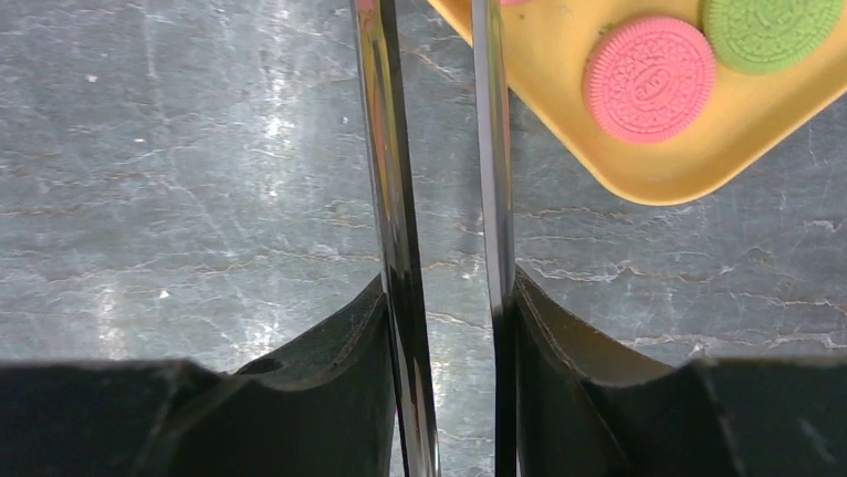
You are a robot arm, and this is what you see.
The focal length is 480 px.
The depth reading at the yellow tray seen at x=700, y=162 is 18.3 centimeters.
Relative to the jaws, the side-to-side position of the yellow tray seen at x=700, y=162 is 9.6 centimeters to the right.
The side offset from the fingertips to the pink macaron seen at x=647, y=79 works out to 6.9 centimeters to the right.
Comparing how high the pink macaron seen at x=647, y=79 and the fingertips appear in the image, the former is higher.
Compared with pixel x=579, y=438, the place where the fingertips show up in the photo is higher.
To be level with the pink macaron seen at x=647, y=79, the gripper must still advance 6.2 centimeters.
